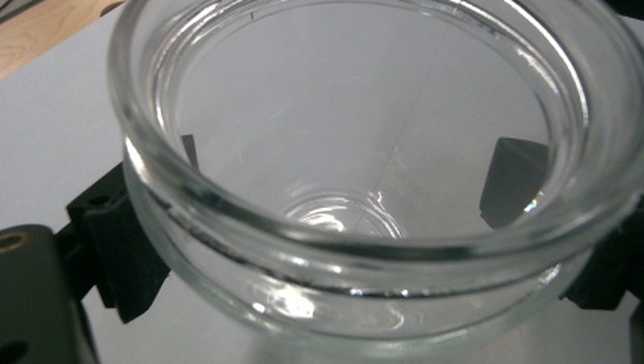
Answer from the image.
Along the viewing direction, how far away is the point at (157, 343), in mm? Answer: 169 millimetres, roughly.
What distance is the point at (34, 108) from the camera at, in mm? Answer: About 247 millimetres.
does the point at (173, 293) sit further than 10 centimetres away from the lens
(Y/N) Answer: Y
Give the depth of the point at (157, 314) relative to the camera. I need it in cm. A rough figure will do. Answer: The camera is 18 centimetres from the point at (157, 314).
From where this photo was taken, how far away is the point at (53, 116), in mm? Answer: Somewhere near 244 millimetres.
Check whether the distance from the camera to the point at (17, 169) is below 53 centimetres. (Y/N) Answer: Y
